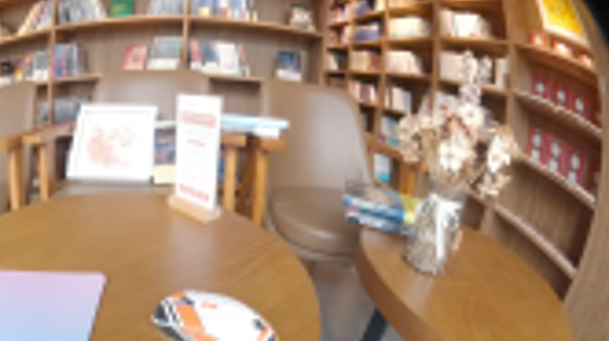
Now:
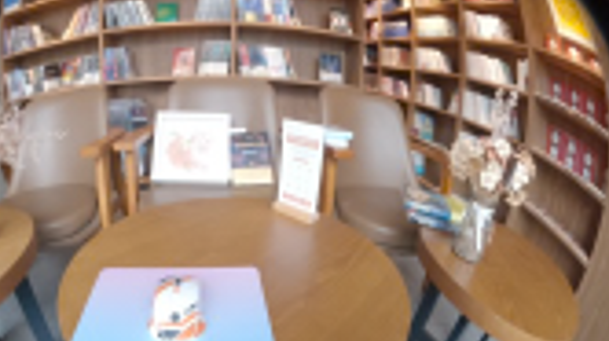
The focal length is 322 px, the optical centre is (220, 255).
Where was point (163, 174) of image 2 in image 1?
[81, 171]
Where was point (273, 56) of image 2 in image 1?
[226, 53]
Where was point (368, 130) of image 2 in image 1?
[317, 125]
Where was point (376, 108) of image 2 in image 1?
[327, 101]
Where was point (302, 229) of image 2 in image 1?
[197, 229]
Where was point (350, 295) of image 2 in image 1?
hidden
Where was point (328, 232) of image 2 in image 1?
[226, 233]
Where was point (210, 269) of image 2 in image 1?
[52, 274]
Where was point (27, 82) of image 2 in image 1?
out of view
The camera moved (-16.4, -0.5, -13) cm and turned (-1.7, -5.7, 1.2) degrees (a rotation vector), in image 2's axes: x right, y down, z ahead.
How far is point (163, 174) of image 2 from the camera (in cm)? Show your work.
Same point in image 1: (81, 171)
Lens distortion: too large to triangulate
Estimated depth ≈ 114.3 cm
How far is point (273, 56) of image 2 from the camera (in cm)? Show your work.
Same point in image 1: (226, 53)
Lens distortion: too large to triangulate
Estimated depth ≈ 173.7 cm
